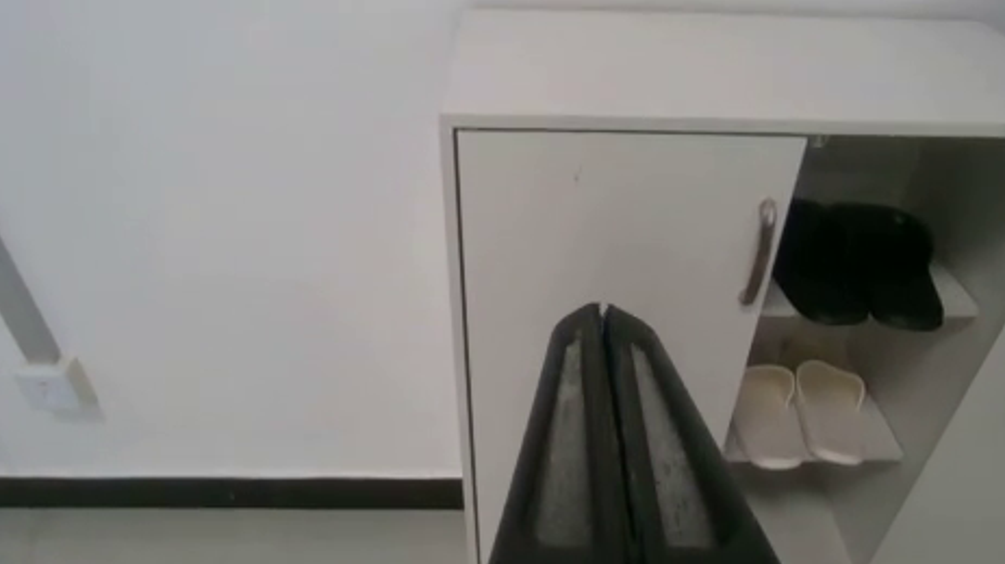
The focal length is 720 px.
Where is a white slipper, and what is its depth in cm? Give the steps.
Location: (830, 385)
Endpoints: (799, 413), (858, 413)
Apparent size = 858 − 799 = 59 px
True size ≈ 7.7 cm
Distance from the camera = focal length × true size ÷ apparent size = 720 × 7.7 ÷ 59 = 94.0 cm
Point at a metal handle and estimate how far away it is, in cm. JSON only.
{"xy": [767, 207], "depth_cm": 54.8}
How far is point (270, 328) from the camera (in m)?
0.971
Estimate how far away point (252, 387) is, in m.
1.039
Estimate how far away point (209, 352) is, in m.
0.996
